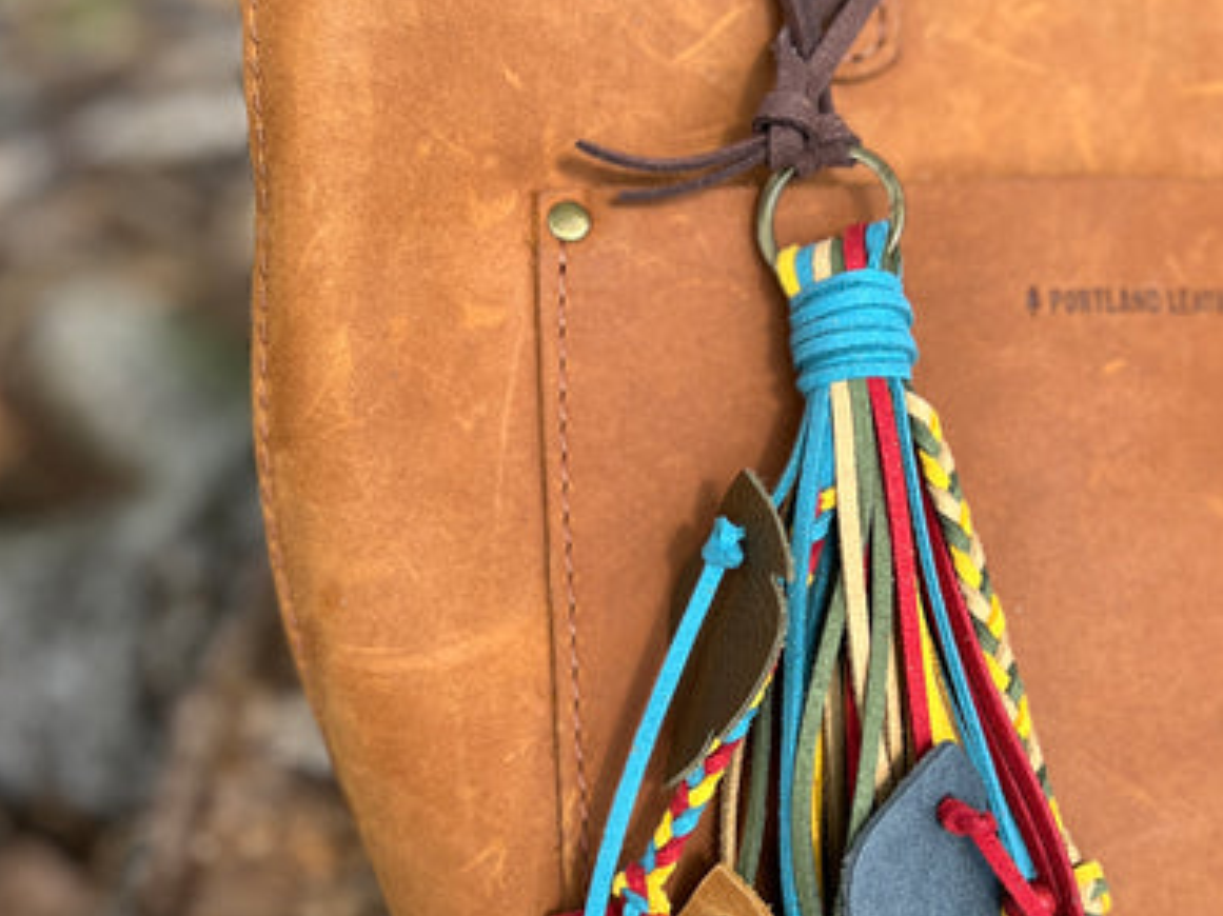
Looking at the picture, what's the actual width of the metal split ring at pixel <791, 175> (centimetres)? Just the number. 2.6
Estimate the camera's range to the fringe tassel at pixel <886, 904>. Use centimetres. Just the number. 34.4
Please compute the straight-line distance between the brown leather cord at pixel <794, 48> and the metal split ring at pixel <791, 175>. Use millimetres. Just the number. 23
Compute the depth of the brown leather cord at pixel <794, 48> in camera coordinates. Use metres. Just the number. 0.383
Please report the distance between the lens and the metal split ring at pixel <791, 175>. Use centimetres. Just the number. 38.0
